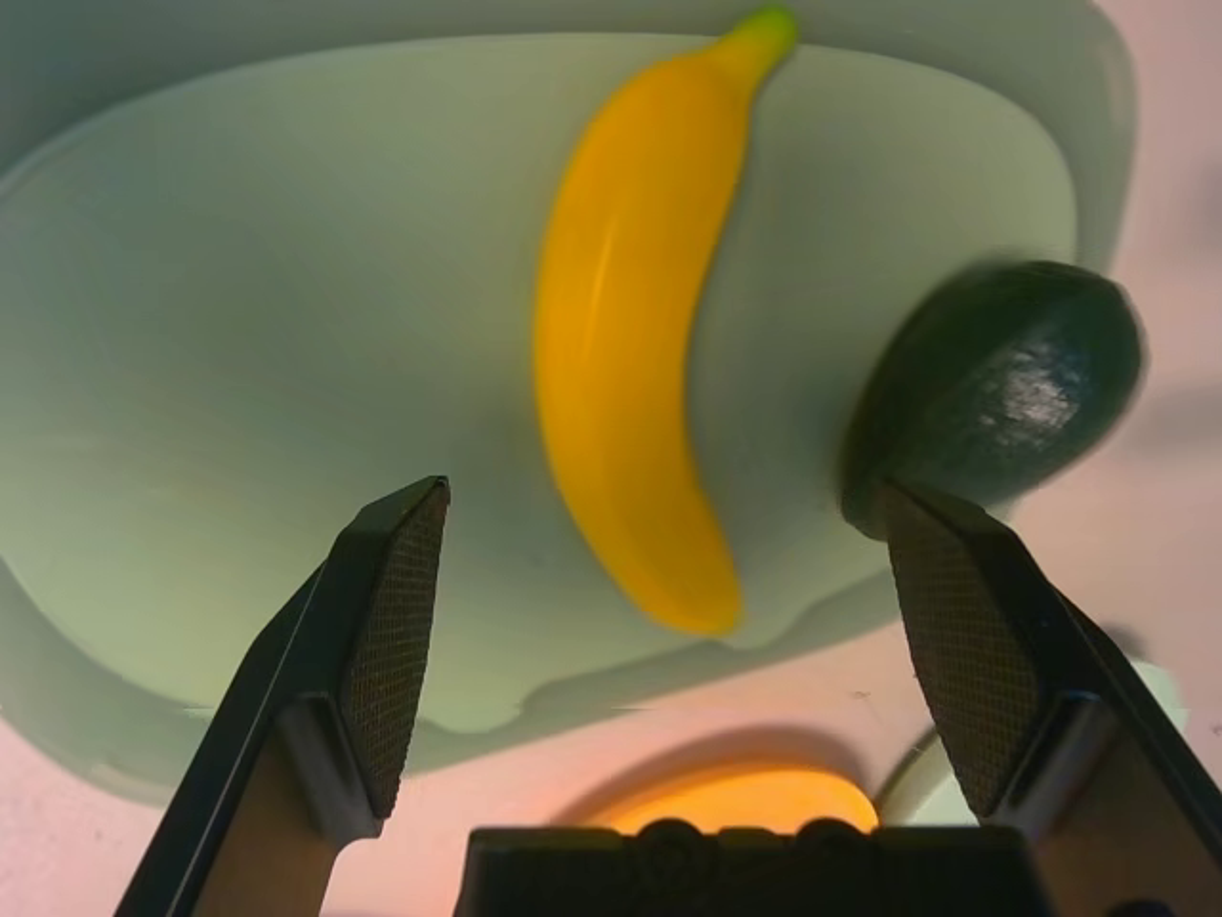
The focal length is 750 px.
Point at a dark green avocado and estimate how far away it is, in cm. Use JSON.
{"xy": [1012, 371], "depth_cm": 18.6}
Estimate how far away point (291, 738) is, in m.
0.079
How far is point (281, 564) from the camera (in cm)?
17.5
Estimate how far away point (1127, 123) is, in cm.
19.0
